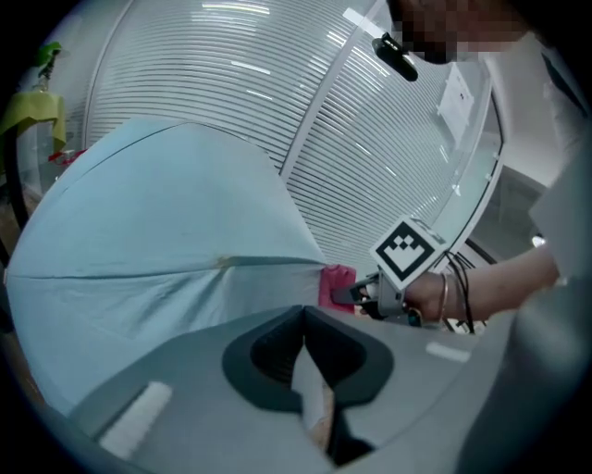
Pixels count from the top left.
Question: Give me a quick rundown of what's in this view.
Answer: A fisheye view shows a gripper's dark jaws at the bottom and a large piece of fabric spread over something on the left. On the right, a person's arm extends in with a second gripper device holding a small item against the fabric. Slatted blinds or panels fill the background, and part of a person's head with the face pixelated is at the top.

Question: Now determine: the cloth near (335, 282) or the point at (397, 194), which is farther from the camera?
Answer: The point at (397, 194)

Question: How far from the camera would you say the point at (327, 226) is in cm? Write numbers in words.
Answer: Seventy-one centimetres

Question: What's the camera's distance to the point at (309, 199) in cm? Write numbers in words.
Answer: Sixty-two centimetres

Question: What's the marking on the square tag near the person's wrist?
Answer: It's a black-and-white fiducial-style pattern with a blocky design inside a black border.

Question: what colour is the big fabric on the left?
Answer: It's light blue.

